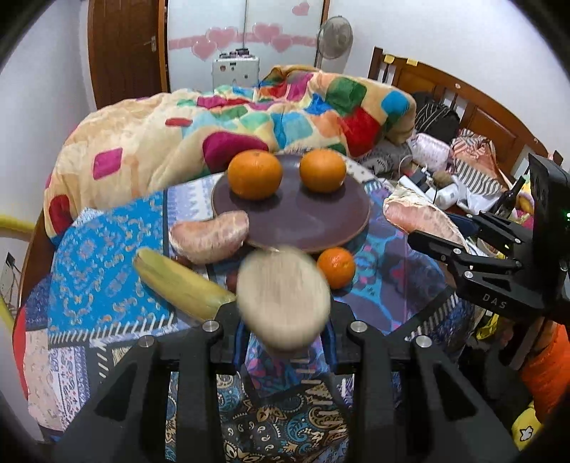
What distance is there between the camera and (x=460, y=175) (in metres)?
0.711

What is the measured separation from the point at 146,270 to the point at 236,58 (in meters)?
1.733

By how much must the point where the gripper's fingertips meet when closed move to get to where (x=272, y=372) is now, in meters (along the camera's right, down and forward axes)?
(-0.010, 0.076, 0.013)

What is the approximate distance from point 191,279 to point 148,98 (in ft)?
3.078

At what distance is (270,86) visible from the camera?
96.0cm

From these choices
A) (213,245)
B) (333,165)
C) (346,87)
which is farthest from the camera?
(346,87)

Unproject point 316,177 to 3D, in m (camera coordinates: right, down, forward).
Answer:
(0.039, -0.065, 0.265)

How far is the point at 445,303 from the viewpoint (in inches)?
7.29

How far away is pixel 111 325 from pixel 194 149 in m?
0.383

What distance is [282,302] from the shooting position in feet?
0.273

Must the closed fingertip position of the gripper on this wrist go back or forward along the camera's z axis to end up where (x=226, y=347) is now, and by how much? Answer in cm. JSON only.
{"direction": "back", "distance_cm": 6.1}

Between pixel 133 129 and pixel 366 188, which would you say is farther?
pixel 133 129

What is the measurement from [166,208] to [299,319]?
0.845 feet

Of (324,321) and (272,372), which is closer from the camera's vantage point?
(324,321)

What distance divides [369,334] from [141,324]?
0.193 metres

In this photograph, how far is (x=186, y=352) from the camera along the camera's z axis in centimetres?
6.1

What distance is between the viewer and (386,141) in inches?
27.22

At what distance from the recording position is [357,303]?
0.189m

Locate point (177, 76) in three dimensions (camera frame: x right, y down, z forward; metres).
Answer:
(-0.944, -1.339, 1.396)

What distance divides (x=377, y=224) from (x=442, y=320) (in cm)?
14.6

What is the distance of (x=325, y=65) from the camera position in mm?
1631

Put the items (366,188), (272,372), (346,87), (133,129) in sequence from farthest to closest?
1. (346,87)
2. (133,129)
3. (366,188)
4. (272,372)

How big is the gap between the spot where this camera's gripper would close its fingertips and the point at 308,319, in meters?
0.052

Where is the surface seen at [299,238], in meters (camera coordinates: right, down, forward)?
(0.015, 0.009, 0.232)

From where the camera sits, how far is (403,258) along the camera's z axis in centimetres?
23.0

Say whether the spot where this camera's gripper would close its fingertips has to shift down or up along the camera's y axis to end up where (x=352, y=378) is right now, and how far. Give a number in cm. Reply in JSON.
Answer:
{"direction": "down", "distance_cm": 8.3}

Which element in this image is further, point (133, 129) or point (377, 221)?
point (133, 129)
